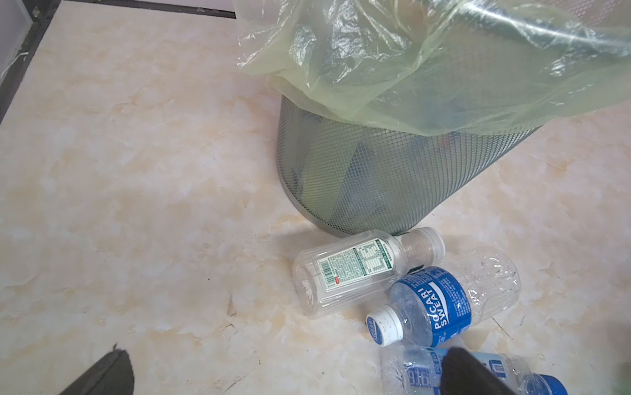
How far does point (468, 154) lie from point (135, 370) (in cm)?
32.7

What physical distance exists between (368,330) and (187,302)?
0.622 feet

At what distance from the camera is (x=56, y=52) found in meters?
0.427

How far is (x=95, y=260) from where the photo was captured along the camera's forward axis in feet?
1.051

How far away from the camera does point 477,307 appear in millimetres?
334

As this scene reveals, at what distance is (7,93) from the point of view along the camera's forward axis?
15.15 inches

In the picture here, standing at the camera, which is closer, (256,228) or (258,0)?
(258,0)

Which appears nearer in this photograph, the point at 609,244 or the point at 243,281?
the point at 243,281

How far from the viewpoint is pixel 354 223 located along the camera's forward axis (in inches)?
14.13

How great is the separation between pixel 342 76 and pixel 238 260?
24.5 cm

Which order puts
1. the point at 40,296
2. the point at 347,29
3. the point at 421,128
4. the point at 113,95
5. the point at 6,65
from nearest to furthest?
the point at 347,29 → the point at 421,128 → the point at 40,296 → the point at 113,95 → the point at 6,65

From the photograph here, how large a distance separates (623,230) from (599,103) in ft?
1.388

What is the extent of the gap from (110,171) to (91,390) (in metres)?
0.358

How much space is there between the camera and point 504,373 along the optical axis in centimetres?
31.0

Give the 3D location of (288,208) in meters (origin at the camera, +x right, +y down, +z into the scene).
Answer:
(-0.035, 0.011, 0.401)

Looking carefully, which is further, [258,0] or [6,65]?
[6,65]

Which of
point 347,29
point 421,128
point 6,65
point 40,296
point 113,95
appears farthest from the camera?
point 6,65

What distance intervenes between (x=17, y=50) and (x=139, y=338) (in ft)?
1.606

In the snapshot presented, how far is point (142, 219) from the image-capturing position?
351mm

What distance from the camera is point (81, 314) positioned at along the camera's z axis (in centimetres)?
29.6

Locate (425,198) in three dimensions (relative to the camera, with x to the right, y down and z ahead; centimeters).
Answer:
(9.9, 0.0, 31.2)

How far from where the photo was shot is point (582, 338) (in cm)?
40.8

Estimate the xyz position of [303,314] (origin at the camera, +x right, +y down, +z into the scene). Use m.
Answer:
(-0.014, 0.113, 0.347)
